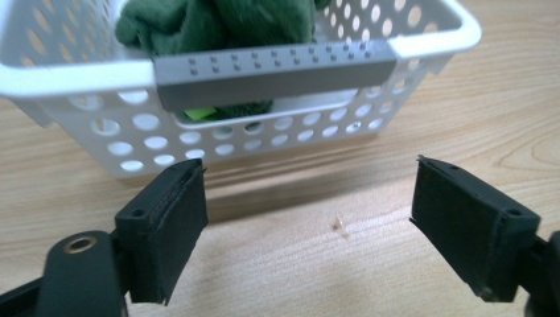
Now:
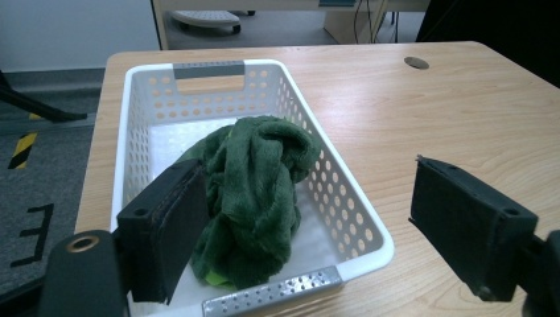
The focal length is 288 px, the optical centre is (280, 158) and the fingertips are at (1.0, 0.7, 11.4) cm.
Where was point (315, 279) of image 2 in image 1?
[353, 51]
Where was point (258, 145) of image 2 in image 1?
out of view
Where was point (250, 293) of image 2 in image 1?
[241, 56]
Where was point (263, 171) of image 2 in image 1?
out of view
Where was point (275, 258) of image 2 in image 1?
[285, 34]
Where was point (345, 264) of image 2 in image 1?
[404, 40]
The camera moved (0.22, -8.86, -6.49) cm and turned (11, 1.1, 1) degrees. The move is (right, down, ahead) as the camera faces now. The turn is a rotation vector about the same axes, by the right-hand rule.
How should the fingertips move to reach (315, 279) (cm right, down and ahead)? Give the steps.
Same point in image 1: (353, 51)
Lens distortion: small
Without the rotation = (353, 51) rotated by (-11, -1.1, -1) degrees = (342, 110)
Parallax in y = 110 - 279 = -169 px
Pixels from centre = 110 - 158 = -48 px
Depth = (focal length × move down - pixels from centre × move ahead) / parallax = (288 × (-8.86) - (-48) × (-6.49)) / (-169) = (-2551.68 - 311.52) / (-169) = -2863.2 / (-169) = 16.9 cm
Right of the camera = (x - centre x) × depth / focal length = (315 - 280) × 16.9 / 288 = 2.1 cm
Down from the camera = (y - centre y) × depth / focal length = (279 - 158) × 16.9 / 288 = 7.1 cm
Offset = (right, down, depth) - fingertips = (2.1, 7.1, 16.9) - (1.0, 0.7, 11.4) = (1.1, 6.4, 5.5) cm
Would the fingertips close on that exact spot? no
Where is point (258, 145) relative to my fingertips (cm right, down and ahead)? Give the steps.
Same point in image 1: out of view, so can't triangulate
Depth by eye ≈ 20.4 cm
Right of the camera = (x - centre x) × depth / focal length = (258 - 280) × 20.4 / 288 = -1.6 cm
Down from the camera = (y - centre y) × depth / focal length = (145 - 158) × 20.4 / 288 = -0.9 cm
Offset = (right, down, depth) - fingertips = (-1.6, -0.9, 20.4) - (1.0, 0.7, 11.4) = (-2.6, -1.6, 9.0) cm
Would the fingertips close on that exact spot? no
